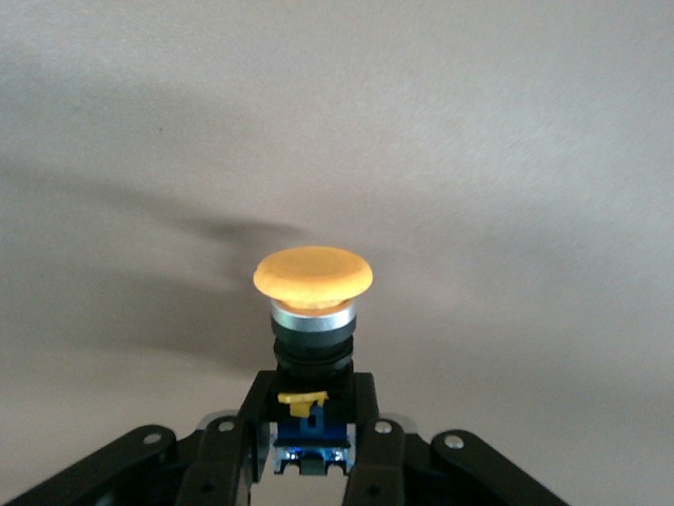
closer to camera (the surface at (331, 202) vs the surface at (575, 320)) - The surface at (331, 202).
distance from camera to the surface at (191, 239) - 18.3 centimeters.
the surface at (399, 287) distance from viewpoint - 20.2 centimeters.
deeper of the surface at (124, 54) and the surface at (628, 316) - The surface at (628, 316).
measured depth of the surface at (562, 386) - 23.4 centimeters.
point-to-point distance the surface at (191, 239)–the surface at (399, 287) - 10.1 centimeters.
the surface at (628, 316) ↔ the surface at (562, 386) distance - 5.3 centimeters.
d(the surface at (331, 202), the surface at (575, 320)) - 15.0 centimeters.
